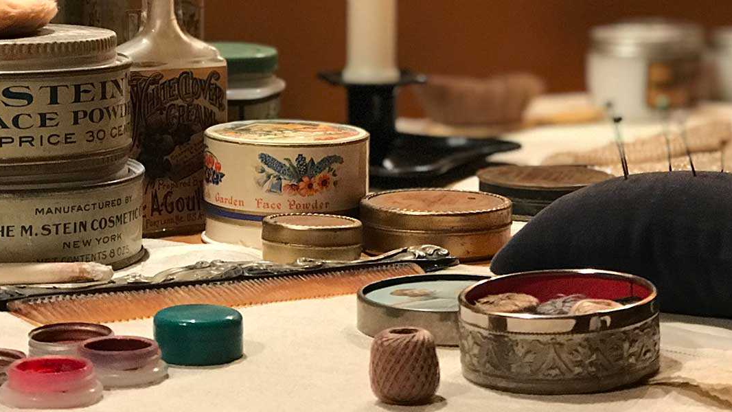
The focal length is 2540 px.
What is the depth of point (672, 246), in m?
0.851
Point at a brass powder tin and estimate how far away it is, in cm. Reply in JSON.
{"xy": [19, 218], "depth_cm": 89.8}
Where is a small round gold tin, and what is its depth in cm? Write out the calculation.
Location: (559, 336)
Opposite edges: (459, 341), (657, 330)
Apparent size = sqrt((657 - 459)^2 + (341 - 330)^2) = 198 px
Real size: about 6.0 cm
Distance from the camera = focal length * real size / apparent size = 2540 * 6.0 / 198 = 77.0 cm
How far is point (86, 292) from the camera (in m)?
0.878
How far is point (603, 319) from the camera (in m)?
0.768
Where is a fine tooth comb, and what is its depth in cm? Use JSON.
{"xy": [207, 288], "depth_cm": 89.4}
